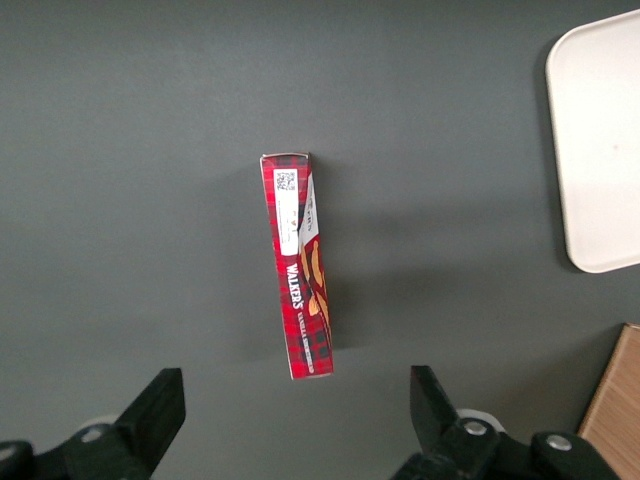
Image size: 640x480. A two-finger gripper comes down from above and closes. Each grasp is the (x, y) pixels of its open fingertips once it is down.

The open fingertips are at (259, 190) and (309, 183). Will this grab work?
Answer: No

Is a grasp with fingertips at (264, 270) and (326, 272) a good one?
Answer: Yes

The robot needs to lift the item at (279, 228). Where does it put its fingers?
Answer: [[270, 271], [318, 266]]

